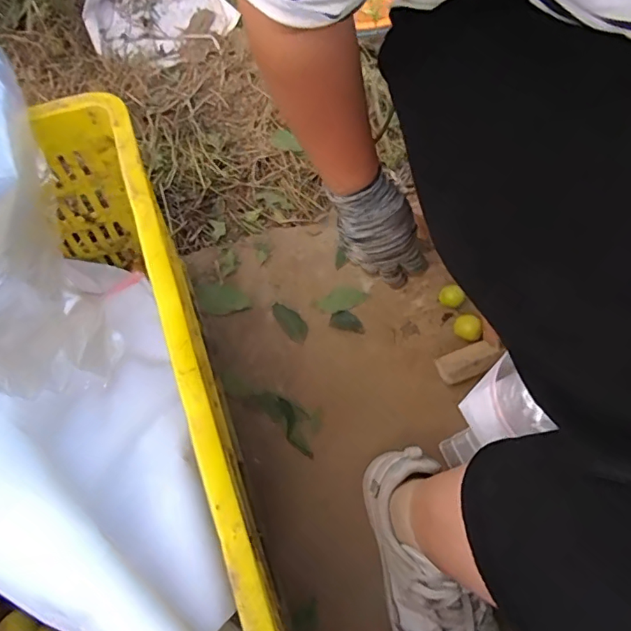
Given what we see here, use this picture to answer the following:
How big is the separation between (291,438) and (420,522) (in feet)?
0.660

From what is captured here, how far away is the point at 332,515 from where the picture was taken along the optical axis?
568 mm

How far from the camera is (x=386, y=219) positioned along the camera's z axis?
1.705 feet

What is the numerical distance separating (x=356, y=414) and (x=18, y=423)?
0.365 metres

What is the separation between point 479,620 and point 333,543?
0.543 ft

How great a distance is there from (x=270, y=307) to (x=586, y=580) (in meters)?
0.486

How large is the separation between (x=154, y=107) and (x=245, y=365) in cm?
47.0

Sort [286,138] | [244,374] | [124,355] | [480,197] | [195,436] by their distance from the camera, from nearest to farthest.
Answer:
[195,436] < [480,197] < [124,355] < [244,374] < [286,138]

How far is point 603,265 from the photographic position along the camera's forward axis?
0.967ft

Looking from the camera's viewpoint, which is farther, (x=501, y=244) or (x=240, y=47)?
(x=240, y=47)

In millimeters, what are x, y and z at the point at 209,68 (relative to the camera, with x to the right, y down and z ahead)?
(-179, -418, 846)

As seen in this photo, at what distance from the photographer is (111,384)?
491 mm

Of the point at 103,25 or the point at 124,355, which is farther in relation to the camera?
the point at 103,25

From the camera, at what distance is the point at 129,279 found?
60.1 cm

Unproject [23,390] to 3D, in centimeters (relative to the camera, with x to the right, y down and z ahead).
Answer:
(-24.0, 6.2, 40.3)

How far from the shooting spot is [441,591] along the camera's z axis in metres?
0.427

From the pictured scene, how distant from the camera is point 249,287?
673 mm

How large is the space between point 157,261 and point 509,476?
0.280 meters

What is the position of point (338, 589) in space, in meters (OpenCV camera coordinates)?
(0.025, 0.295, 0.533)

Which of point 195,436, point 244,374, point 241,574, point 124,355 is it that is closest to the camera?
point 241,574

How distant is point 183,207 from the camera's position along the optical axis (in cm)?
76.9

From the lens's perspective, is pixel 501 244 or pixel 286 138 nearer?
pixel 501 244

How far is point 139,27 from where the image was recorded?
867mm
